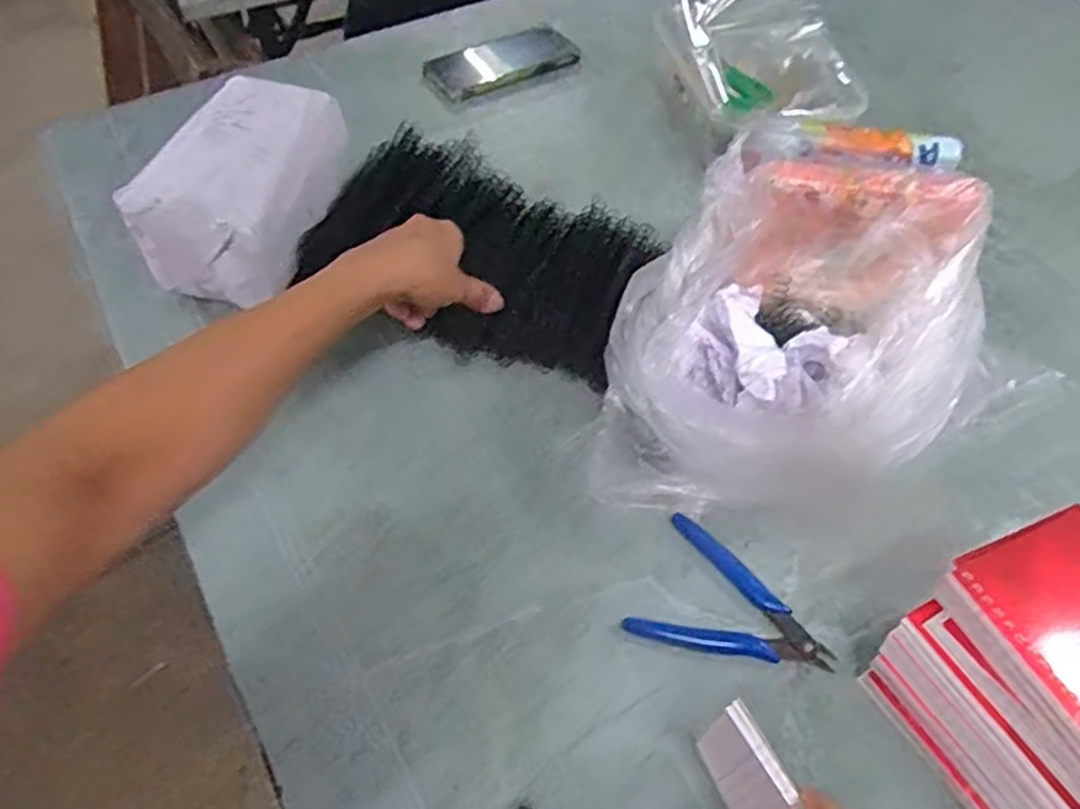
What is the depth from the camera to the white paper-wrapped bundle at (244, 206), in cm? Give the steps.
Opposite edges: (156, 281), (337, 101)
Real span across the view ≈ 21.3 cm
Span in pixels = sqrt((337 - 156)^2 + (281 - 101)^2) = 255 px
Focal length ≈ 740 px
Distance from the camera = focal length * real span / span in pixels = 740 * 21.3 / 255 = 61.8 cm
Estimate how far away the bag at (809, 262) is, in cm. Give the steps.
Opposite edges: (610, 329), (984, 329)
Real span across the view ≈ 26.8 cm
Span in pixels = 984 - 610 = 374 px
Distance from the camera = focal length * real span / span in pixels = 740 * 26.8 / 374 = 53.0 cm
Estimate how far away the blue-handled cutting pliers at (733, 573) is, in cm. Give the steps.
Opposite edges: (671, 515), (832, 671)
Real span across the view ≈ 13.8 cm
Span in pixels = sqrt((832 - 671)^2 + (671 - 515)^2) = 224 px
Distance from the camera = focal length * real span / span in pixels = 740 * 13.8 / 224 = 45.6 cm
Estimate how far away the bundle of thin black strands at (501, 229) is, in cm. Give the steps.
Opposite edges: (297, 255), (608, 384)
Real span across the view ≈ 28.3 cm
Span in pixels = sqrt((608 - 297)^2 + (384 - 255)^2) = 337 px
Distance from the camera = focal length * real span / span in pixels = 740 * 28.3 / 337 = 62.1 cm
